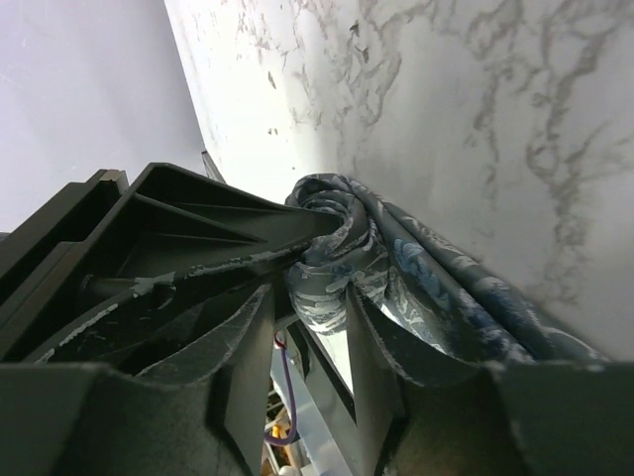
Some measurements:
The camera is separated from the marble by ninety-one millimetres.
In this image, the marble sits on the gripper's right.
